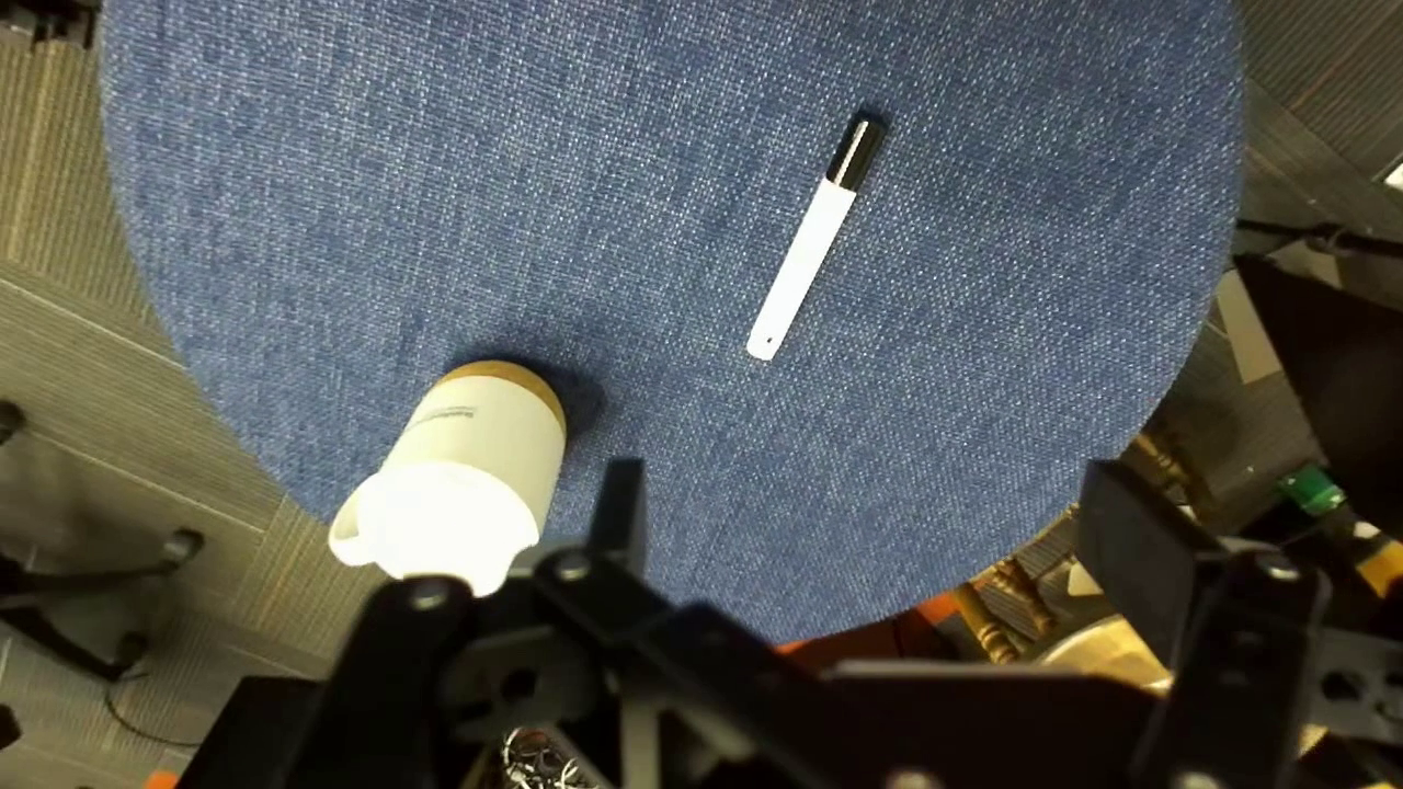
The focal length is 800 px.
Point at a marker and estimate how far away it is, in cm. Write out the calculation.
Position in the image: (840, 182)
Opposite edges: (754, 356), (873, 117)
Apparent size = sqrt((873 - 754)^2 + (356 - 117)^2) = 267 px
Actual size: about 13.9 cm
Distance from the camera = focal length * actual size / apparent size = 800 * 13.9 / 267 = 41.6 cm
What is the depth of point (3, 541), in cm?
153.3
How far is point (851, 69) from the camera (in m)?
0.383
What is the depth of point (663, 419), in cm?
48.7
